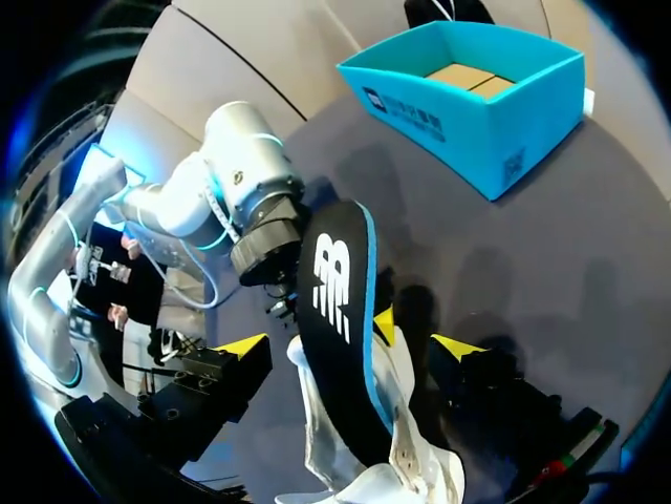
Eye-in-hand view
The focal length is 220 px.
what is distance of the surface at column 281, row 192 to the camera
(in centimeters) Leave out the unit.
22.3
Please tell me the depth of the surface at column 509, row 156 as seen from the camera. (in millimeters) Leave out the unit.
169
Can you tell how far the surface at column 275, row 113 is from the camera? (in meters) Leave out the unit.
1.152
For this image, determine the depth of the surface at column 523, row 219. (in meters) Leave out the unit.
0.198
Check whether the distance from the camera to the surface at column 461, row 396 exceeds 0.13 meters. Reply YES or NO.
NO
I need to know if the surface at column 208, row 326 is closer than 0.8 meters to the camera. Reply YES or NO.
YES
